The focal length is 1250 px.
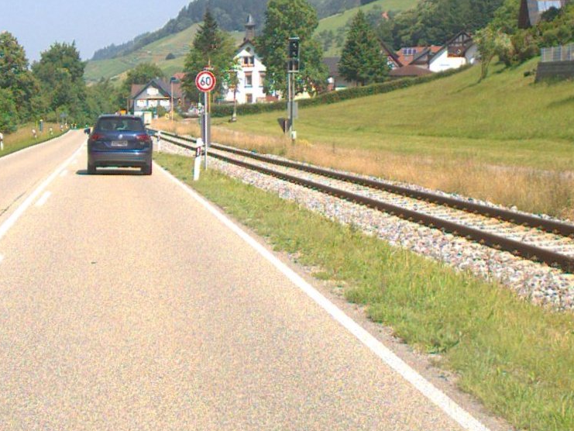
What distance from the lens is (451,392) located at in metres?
7.59

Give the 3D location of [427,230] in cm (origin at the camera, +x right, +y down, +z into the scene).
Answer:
(225, 22, 2068)

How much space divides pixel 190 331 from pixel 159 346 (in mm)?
690

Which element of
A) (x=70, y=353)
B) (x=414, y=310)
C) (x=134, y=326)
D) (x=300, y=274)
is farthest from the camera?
(x=300, y=274)

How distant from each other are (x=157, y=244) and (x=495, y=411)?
31.2ft

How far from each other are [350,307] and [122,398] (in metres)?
4.17

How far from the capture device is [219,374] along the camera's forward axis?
796cm

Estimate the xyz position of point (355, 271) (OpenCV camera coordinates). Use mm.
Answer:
(702, 548, 13276)

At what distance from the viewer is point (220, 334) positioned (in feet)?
30.5

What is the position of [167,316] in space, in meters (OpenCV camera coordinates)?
(-0.97, 0.78, 10.14)

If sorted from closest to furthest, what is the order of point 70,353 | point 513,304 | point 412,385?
point 412,385
point 70,353
point 513,304

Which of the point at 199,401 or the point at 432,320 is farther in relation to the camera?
the point at 432,320

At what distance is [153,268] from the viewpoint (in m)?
13.4

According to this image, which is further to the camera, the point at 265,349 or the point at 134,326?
the point at 134,326

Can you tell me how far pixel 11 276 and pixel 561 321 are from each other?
533 cm

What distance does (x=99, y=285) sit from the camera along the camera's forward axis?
11.9m

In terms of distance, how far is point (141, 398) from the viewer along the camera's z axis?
7.05 metres

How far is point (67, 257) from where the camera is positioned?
14.3 m

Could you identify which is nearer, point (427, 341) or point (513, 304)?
point (427, 341)

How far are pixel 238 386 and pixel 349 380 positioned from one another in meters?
0.77

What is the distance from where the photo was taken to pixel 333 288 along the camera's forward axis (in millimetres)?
11981

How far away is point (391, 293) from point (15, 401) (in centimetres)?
520

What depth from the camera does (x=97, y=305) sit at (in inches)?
419
